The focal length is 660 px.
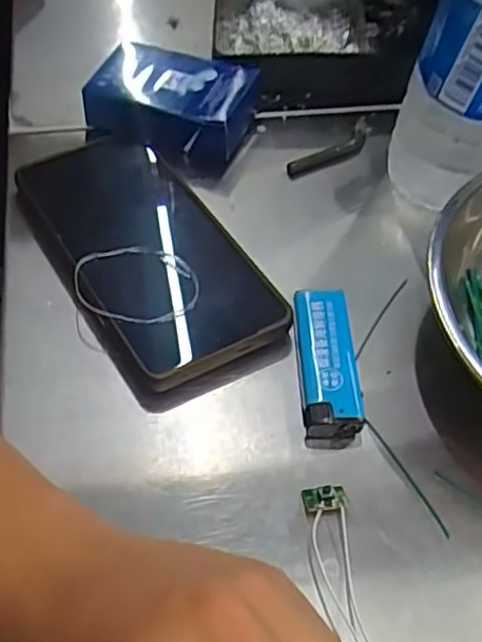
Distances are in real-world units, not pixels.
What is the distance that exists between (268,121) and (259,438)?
8.55 inches

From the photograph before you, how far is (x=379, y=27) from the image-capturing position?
45.3 centimetres

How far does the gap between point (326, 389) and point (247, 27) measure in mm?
265

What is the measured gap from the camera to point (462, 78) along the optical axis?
0.32 metres

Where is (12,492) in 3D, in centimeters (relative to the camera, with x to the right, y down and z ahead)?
(-8.2, 6.2, 22.0)

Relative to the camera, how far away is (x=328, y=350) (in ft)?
0.98

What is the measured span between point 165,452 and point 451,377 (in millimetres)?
146

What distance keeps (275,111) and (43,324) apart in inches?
8.05

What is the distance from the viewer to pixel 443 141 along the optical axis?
0.35 m

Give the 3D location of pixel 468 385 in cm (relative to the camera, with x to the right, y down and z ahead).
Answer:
(10.6, 3.4, 32.6)

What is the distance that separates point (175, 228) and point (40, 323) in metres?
0.08

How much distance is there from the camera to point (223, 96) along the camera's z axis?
389 millimetres

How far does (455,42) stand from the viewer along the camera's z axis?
0.32 m

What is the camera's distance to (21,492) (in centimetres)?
22.1

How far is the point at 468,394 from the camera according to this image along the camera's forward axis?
1.070 feet

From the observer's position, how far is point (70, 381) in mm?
296

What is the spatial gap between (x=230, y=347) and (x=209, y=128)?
0.14 m

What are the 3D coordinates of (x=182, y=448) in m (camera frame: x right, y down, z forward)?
(-0.025, 0.056, 0.276)
